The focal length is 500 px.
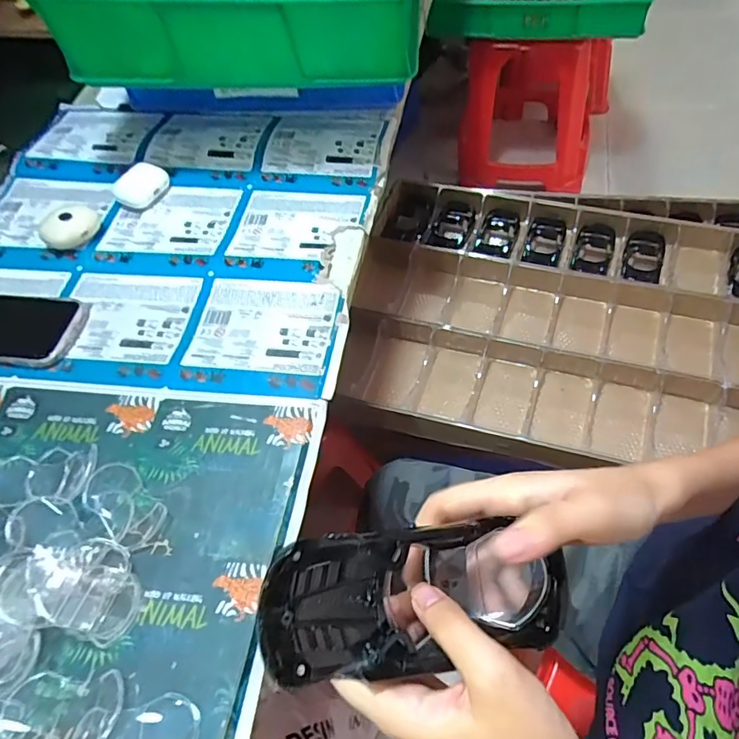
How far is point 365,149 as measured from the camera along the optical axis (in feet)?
2.128

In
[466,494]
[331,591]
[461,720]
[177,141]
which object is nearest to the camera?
[461,720]

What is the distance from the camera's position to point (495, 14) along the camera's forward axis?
1280 millimetres

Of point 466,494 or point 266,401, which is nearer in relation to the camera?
point 466,494

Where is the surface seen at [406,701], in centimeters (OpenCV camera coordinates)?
(1.5, 13.4, 18.5)

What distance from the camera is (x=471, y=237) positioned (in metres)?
0.832

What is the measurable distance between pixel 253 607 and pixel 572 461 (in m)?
0.410

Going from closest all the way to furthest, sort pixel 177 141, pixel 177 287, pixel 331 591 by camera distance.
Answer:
pixel 331 591 < pixel 177 287 < pixel 177 141

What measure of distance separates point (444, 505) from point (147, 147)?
0.652 m

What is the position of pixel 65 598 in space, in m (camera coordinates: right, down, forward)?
(-0.209, 0.167, 0.380)

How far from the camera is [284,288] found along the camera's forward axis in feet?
1.789

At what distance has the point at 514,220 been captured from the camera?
0.870 m

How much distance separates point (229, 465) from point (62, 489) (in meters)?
0.136

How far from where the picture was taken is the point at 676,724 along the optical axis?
305 millimetres

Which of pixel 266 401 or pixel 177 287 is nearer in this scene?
pixel 266 401

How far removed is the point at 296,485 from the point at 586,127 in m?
1.636

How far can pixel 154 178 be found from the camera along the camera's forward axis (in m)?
0.658

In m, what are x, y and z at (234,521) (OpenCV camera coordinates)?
(-0.103, 0.126, 0.416)

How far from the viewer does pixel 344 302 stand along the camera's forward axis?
20.84 inches

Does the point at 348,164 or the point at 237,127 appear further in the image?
the point at 237,127

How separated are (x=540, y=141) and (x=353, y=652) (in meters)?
2.059

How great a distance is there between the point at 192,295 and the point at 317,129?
0.272 metres

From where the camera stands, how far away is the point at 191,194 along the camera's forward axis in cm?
66.2
